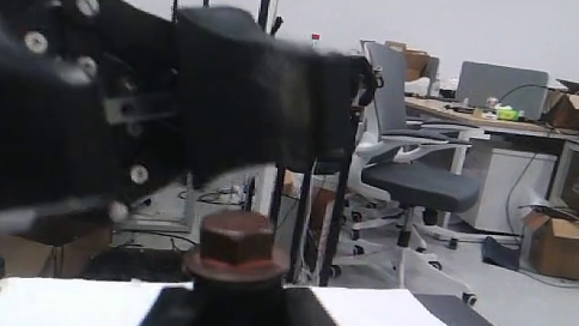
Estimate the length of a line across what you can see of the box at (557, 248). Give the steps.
Physical span ≈ 32.3 cm
Edges: (551, 276), (564, 219)
Span in pixels = √((564 − 551)² + (276 − 219)²) = 58 px
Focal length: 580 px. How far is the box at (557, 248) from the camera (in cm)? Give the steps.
Depth = focal length × physical span / span in pixels = 580 × 32.3 / 58 = 323.0 cm
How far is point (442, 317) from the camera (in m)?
0.735
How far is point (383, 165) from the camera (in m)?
2.906
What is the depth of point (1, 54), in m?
0.140
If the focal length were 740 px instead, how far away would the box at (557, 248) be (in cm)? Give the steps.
Depth = focal length × physical span / span in pixels = 740 × 32.3 / 58 = 412.1 cm
